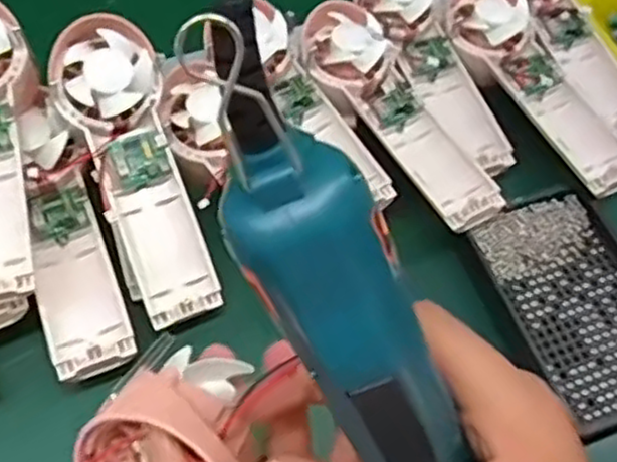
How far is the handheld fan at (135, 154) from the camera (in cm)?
42.2
